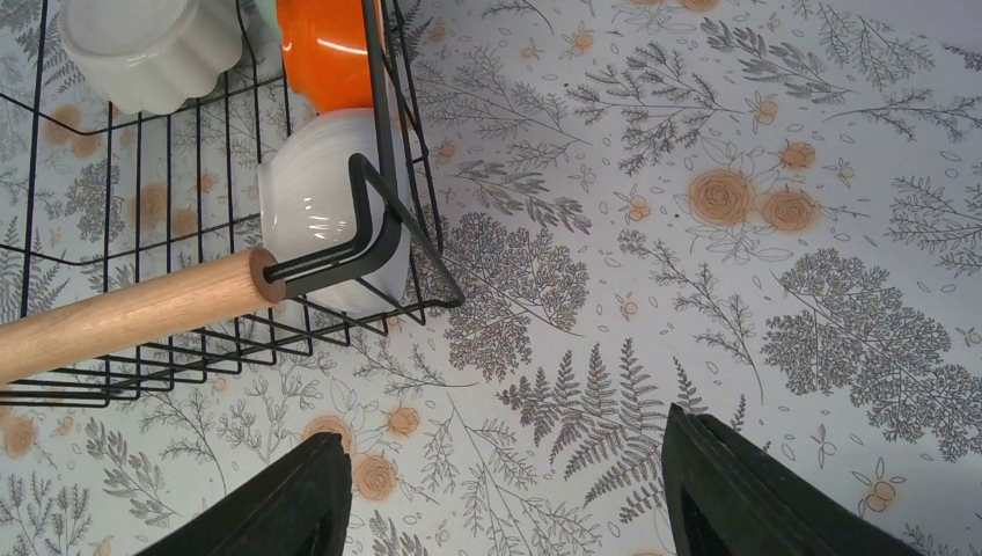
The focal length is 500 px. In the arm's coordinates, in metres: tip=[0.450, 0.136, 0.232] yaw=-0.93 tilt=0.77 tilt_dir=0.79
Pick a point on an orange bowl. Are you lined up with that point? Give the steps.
Orange bowl: at (325, 49)
Going straight down, the gripper lands at: (560, 448)
Gap right in the image: about -0.122 m
Gap up in the image: about 0.222 m
Image right, in the arm's axes = (cos(yaw), sin(yaw)) = (cos(-0.93), sin(-0.93)) = (0.598, -0.802)
Image up, in the arm's axes = (-sin(yaw), cos(yaw)) = (0.802, 0.598)
Move = gap right * image right + gap up * image up = -0.122 * (0.598, -0.802) + 0.222 * (0.802, 0.598) = (0.105, 0.231) m
Goal = tip + move = (0.450, 0.136) + (0.105, 0.231) = (0.555, 0.367) m
Length of the move = sqrt(0.105^2 + 0.231^2) = 0.254 m
Lined up (within 0.02 m)? 0.254 >= 0.02, so no
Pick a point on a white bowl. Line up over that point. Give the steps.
White bowl: at (152, 49)
Going straight down, the gripper lands at: (560, 448)
Gap right in the image: about -0.287 m
Gap up in the image: about 0.281 m
Image right, in the arm's axes = (cos(yaw), sin(yaw)) = (cos(-0.93), sin(-0.93)) = (0.598, -0.802)
Image up, in the arm's axes = (-sin(yaw), cos(yaw)) = (0.802, 0.598)
Move = gap right * image right + gap up * image up = -0.287 * (0.598, -0.802) + 0.281 * (0.802, 0.598) = (0.054, 0.398) m
Goal = tip + move = (0.450, 0.136) + (0.054, 0.398) = (0.504, 0.534) m
Length of the move = sqrt(0.054^2 + 0.398^2) = 0.402 m
Lined up already (within 0.02 m)? 0.402 >= 0.02, so no
